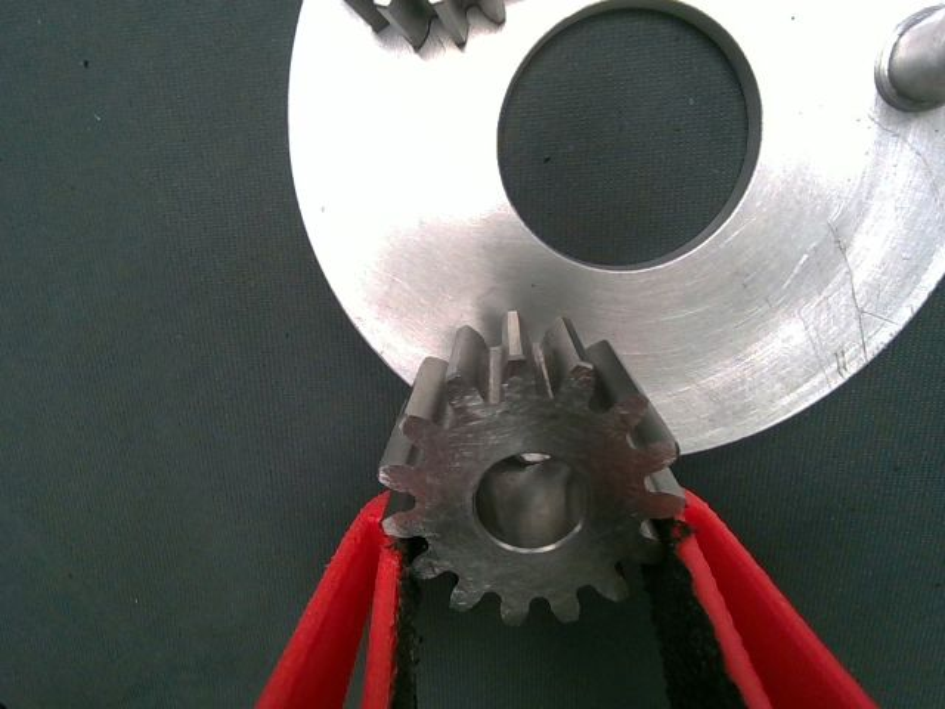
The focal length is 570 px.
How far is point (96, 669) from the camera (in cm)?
16.7
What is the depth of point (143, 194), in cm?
12.5
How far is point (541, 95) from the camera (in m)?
0.113
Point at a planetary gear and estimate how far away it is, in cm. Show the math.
Location: (542, 421)
Endpoints: (425, 544), (641, 394)
Span in pixels = sqrt((641 - 425)**2 + (544 - 394)**2) = 263 px
True span ~ 3.6 cm
Depth = focal length * true span / span in pixels = 570 * 3.6 / 263 = 7.8 cm
